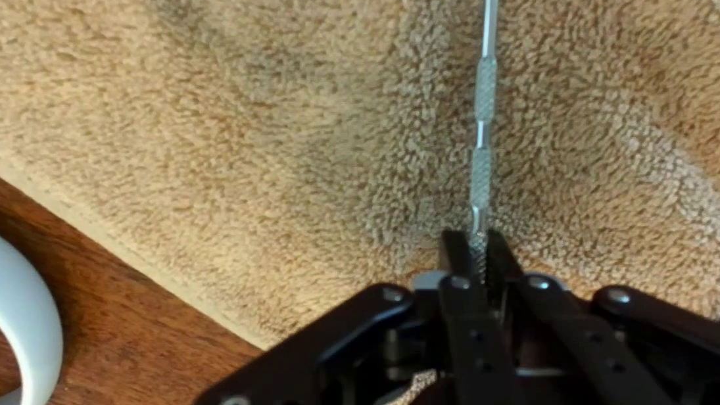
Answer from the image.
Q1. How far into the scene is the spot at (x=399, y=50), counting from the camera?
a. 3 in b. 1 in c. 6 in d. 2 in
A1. c. 6 in

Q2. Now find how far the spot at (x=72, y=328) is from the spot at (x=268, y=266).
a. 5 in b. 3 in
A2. b. 3 in

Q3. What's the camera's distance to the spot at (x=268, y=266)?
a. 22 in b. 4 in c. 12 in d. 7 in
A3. d. 7 in

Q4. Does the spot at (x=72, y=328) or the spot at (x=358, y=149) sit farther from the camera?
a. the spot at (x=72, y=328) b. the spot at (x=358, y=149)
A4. a. the spot at (x=72, y=328)

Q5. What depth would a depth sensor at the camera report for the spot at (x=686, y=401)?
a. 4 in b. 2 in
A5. a. 4 in

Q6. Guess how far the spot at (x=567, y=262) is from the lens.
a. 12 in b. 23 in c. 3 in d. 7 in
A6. d. 7 in

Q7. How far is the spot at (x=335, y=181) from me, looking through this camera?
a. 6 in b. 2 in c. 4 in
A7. a. 6 in

